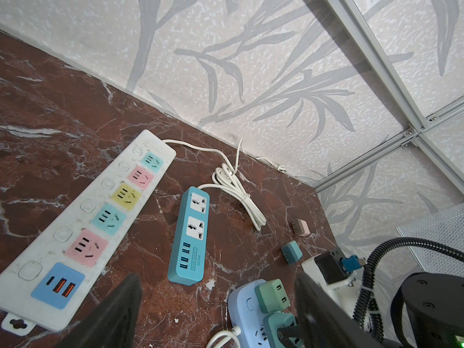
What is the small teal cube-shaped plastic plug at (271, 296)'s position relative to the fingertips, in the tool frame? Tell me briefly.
Go 9.3 cm right, 23.2 cm down and 14.4 cm forward.
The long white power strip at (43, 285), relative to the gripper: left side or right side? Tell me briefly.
Hmm, left.
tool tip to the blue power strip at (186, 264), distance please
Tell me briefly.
My estimate: 23.3 cm.
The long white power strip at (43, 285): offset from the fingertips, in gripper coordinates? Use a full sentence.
Move the gripper 18.1 cm left, 10.2 cm down and 7.4 cm forward.
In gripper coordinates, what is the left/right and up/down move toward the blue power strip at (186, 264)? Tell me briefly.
Move 4.6 cm left and 16.9 cm down.
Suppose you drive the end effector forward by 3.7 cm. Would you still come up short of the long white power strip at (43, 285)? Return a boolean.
true
